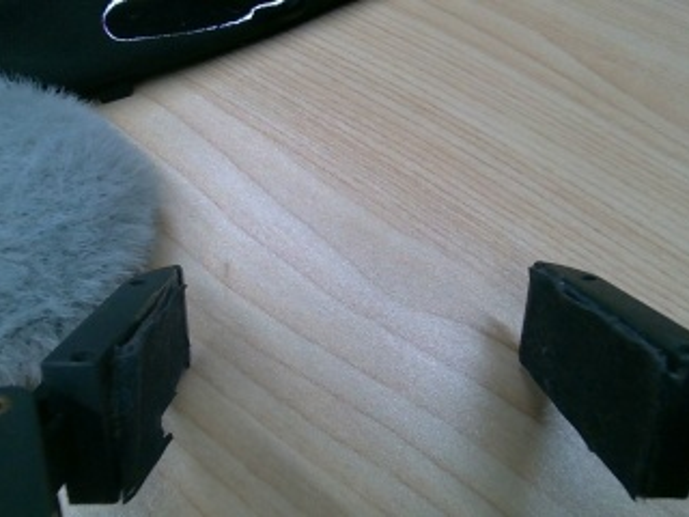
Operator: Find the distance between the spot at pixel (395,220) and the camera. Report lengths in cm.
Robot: 12.3 cm
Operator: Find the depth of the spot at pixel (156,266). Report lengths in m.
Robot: 0.113 m
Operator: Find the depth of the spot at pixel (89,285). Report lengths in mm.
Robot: 90 mm
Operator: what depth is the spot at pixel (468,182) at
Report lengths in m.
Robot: 0.131 m
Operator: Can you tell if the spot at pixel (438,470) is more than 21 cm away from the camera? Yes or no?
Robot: No
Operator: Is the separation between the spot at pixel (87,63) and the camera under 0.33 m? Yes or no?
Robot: Yes
